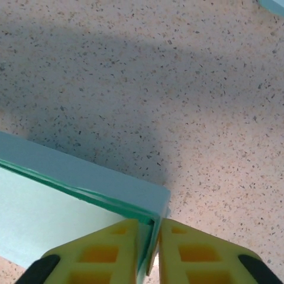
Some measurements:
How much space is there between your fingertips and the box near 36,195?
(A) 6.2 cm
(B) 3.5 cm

(A) 6.2 cm

